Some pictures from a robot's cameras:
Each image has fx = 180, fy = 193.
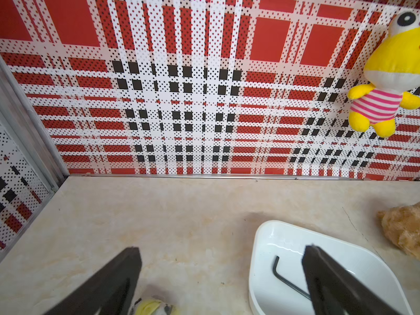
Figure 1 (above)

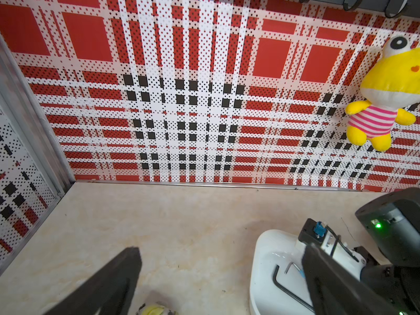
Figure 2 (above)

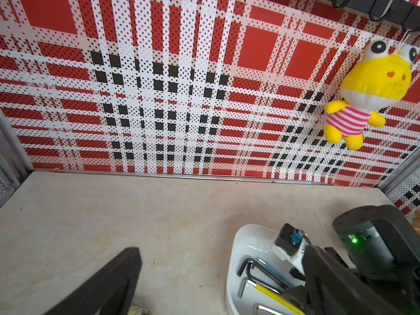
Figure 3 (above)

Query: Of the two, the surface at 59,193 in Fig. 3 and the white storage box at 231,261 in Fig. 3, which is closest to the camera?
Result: white storage box at 231,261 in Fig. 3
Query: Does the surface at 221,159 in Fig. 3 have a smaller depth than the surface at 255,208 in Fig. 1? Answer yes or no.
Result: No.
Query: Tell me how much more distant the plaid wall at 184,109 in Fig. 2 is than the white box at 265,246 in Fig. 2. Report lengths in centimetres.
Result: 6.8
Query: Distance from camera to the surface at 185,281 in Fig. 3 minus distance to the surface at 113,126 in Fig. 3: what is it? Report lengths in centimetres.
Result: -11.0
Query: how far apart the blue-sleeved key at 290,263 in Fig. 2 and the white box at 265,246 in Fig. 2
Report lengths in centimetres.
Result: 6.8
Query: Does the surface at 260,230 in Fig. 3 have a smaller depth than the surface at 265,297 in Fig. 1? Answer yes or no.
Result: No.
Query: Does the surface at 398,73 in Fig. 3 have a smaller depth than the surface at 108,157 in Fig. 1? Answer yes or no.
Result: Yes.
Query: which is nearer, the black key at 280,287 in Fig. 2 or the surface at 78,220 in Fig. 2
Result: black key at 280,287 in Fig. 2
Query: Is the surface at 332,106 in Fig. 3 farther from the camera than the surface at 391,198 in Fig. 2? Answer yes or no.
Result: Yes.
